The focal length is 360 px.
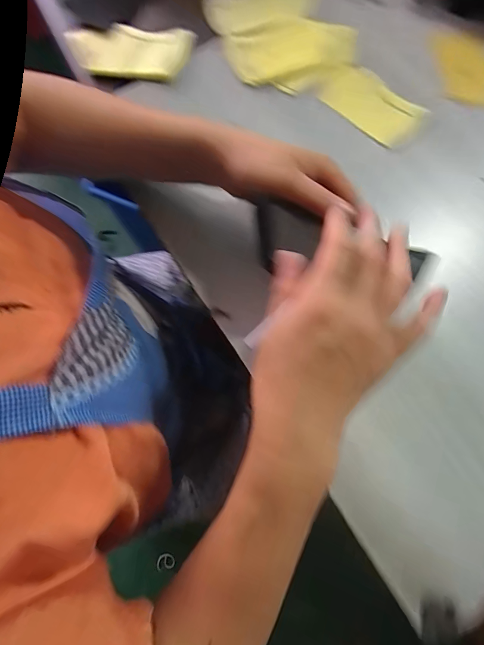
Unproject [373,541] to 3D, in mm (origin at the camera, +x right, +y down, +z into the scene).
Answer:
(112, 187, 310)

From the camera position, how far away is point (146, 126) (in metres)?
0.32

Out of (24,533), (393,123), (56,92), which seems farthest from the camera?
(393,123)

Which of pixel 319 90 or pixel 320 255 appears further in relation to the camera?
pixel 319 90

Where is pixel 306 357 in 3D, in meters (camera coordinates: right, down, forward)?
(0.037, 0.020, 0.210)

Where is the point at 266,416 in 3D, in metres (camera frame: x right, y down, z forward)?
(0.015, 0.056, 0.215)

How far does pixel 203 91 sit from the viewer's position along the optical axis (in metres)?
0.43

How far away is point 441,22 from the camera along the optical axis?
0.46 m

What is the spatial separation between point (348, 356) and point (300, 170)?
0.17m

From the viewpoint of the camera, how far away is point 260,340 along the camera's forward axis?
0.23m

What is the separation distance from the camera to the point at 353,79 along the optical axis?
1.435 ft

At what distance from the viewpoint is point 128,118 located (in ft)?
1.07

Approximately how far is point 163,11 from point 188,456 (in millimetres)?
549

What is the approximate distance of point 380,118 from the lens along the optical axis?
0.42m

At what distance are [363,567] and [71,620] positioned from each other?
105.1 cm

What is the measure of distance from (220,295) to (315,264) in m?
0.15

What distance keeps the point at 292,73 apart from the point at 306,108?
0.05 meters

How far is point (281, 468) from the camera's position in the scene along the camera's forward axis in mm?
209

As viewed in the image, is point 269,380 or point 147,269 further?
point 147,269

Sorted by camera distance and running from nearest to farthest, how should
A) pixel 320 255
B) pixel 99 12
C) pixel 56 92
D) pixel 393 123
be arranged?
1. pixel 320 255
2. pixel 56 92
3. pixel 393 123
4. pixel 99 12

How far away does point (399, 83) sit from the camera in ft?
1.46

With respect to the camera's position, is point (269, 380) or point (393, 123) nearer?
point (269, 380)

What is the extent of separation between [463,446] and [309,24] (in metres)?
0.51
